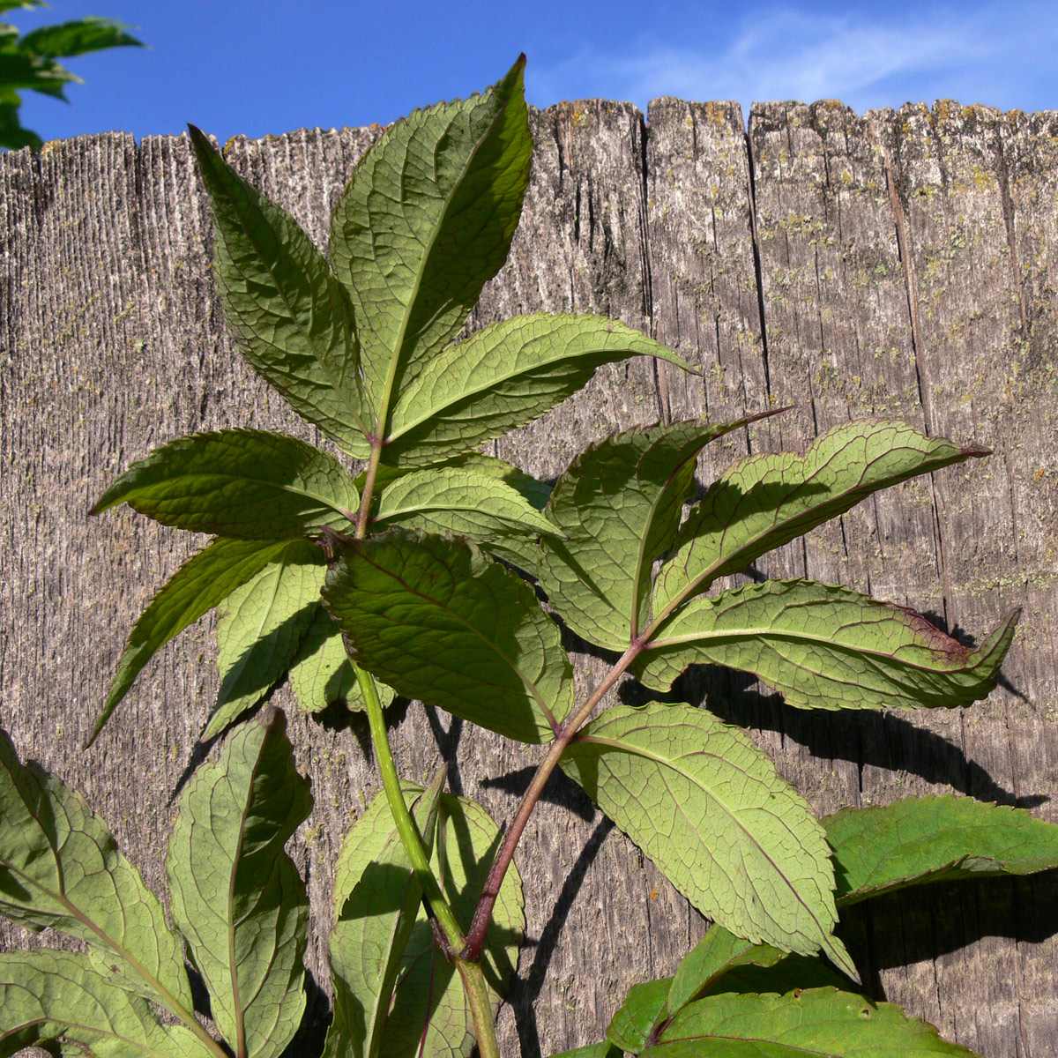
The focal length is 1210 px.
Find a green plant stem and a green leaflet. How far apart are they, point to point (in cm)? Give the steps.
Green plant stem: pixel (529, 804), depth ≈ 30.1 cm
Green leaflet: pixel (827, 646), depth ≈ 30.4 cm
Offset in the image plane ≈ 8.4 cm
Depth offset = 30.4 − 30.1 = 0.3 cm
Straight-line distance = √(offset in the image plane² + depth offset²) = √(8.4² + 0.3²) = 8.4 cm
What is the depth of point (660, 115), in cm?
40.5
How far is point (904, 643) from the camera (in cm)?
29.6
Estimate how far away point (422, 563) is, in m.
0.27
